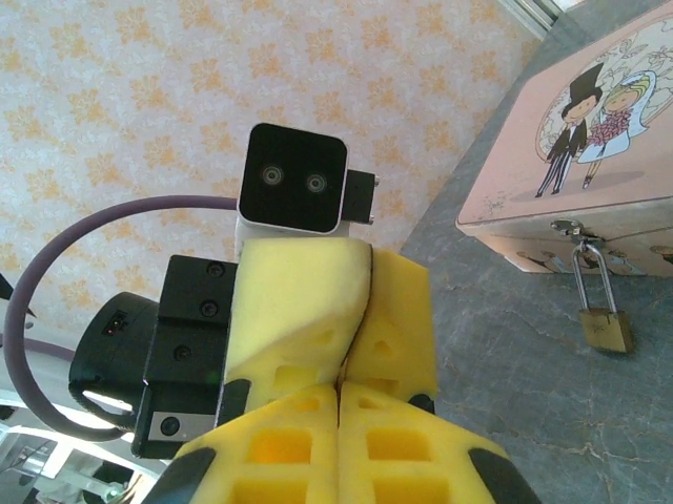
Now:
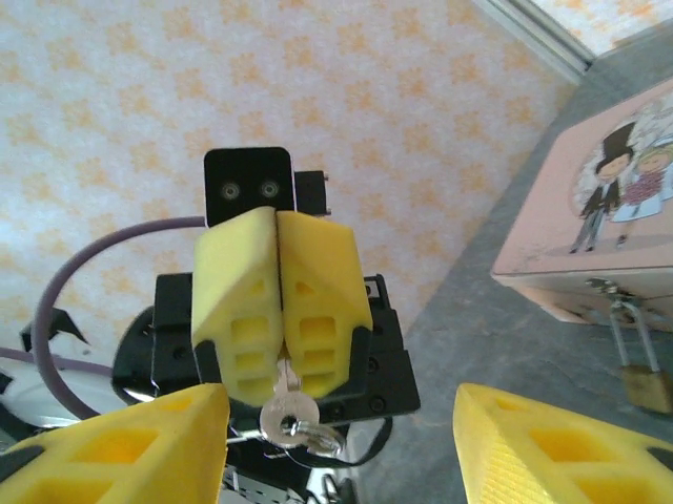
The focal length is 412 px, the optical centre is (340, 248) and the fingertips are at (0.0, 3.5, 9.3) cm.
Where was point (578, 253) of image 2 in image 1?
[544, 196]
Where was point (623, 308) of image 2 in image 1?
[586, 250]
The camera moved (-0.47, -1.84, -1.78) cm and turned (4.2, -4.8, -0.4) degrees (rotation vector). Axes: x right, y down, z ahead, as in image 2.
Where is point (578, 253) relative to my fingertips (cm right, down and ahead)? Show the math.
In image 1: (544, 196)
Lens distortion: small
With the camera's turn undone = (544, 196) rotated by (-4.2, 4.8, 0.4) degrees = (588, 226)
Shift in y = 226 - 253 = -27 px
Pixels from centre = 226 - 248 = -22 px
Depth = (focal length · move down - pixels from centre · move ahead) / shift = (412 · (-1.84) - (-22) · (-1.78)) / (-27) = (-758.08 - 39.16) / (-27) = -797.24 / (-27) = 29.5 cm
Right of the camera ≈ 17.2 cm
Down from the camera ≈ 0.4 cm
From the fingertips = (right, down, depth) - fingertips = (17.2, 0.4, 29.5) - (0.0, 3.5, 9.3) = (17.2, -3.1, 20.2) cm
Between the fingers? no
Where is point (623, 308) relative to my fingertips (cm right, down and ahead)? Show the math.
In image 1: (586, 250)
Lens distortion: small
With the camera's turn undone = (586, 250) rotated by (-4.2, 4.8, 0.4) degrees = (636, 283)
Shift in y = 283 - 308 = -25 px
Pixels from centre = 283 - 248 = 35 px
Depth = (focal length · move down - pixels from centre · move ahead) / shift = (412 · (-1.84) - 35 · (-1.78)) / (-25) = (-758.08 - (-62.3)) / (-25) = -695.78 / (-25) = 27.8 cm
Right of the camera ≈ 19.3 cm
Down from the camera ≈ 4.1 cm
From the fingertips = (right, down, depth) - fingertips = (19.3, 4.1, 27.8) - (0.0, 3.5, 9.3) = (19.3, 0.6, 18.5) cm
Between the fingers? no
